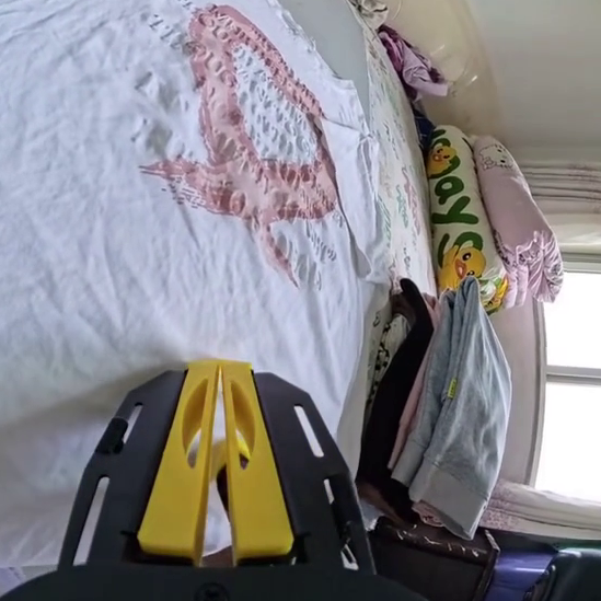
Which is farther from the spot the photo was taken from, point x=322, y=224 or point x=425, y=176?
Point x=425, y=176.
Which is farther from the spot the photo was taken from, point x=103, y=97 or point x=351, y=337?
Point x=351, y=337.
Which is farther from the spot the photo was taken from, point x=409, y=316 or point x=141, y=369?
Point x=409, y=316.
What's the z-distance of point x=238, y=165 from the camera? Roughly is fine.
260 millimetres.
